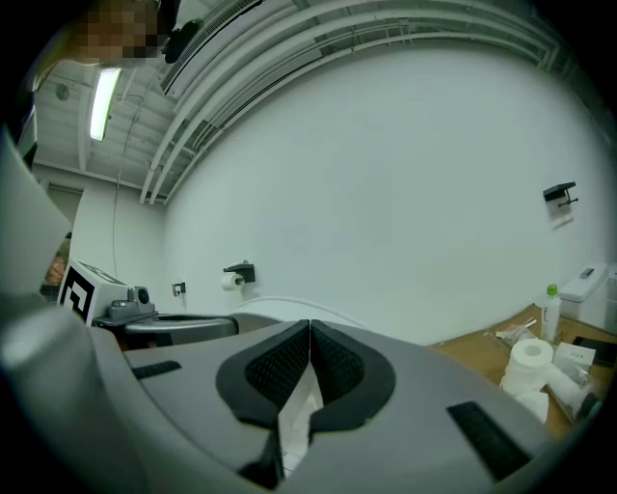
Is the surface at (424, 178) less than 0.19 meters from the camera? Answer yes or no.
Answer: no
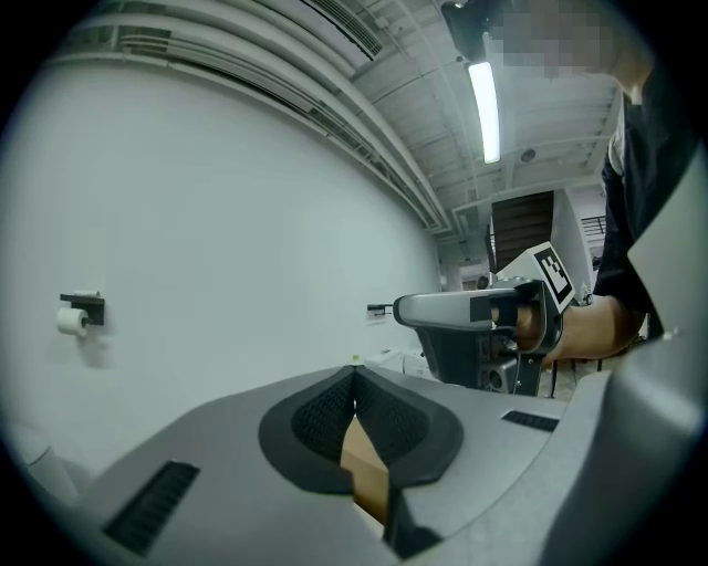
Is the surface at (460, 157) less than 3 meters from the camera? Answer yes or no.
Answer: yes
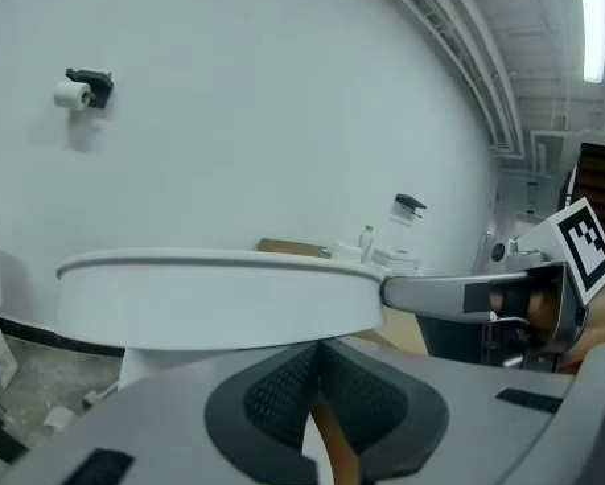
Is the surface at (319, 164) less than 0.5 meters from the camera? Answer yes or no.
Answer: no
